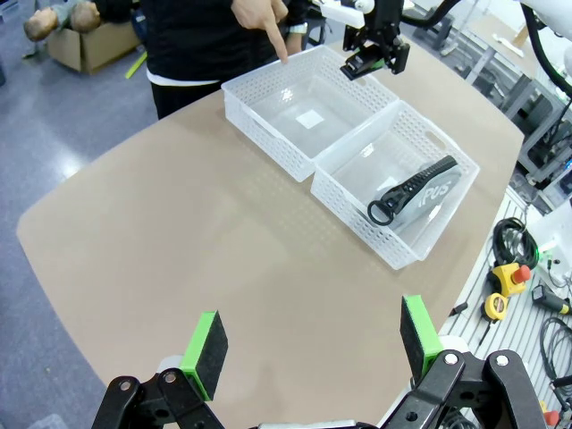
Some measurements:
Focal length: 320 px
For this image, determine the depth of pixel (129, 216). Give it in centimeters.
=> It's 44.8 centimeters away.
For this image, determine the depth of pixel (399, 113). Give it in centimeters.
=> It's 62.1 centimeters away.
For this image, determine the depth of pixel (134, 206). Give it in centimeters.
=> It's 45.8 centimeters away.
For this image, determine the depth of pixel (222, 307). Give it in centimeters.
=> It's 41.8 centimeters away.
For this image, determine the depth of pixel (264, 344). Give it in centimeters.
=> It's 40.5 centimeters away.
For this image, determine the depth of pixel (292, 250). Give it in centimeters.
=> It's 48.0 centimeters away.
Camera distance of pixel (248, 83)? Give it in centimeters.
=> 55.6 centimeters, roughly.
Can you estimate how far pixel (134, 206) is from pixel (222, 307)? Give it in centimeters.
=> approx 20.5 centimeters
